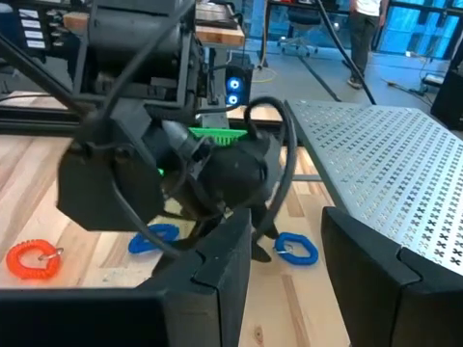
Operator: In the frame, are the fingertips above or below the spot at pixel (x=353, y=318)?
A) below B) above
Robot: B
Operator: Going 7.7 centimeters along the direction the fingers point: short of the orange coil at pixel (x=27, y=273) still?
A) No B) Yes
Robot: B
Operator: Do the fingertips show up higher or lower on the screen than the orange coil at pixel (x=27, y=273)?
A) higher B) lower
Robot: A
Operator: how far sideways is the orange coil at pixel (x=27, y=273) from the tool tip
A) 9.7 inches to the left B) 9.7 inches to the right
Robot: A
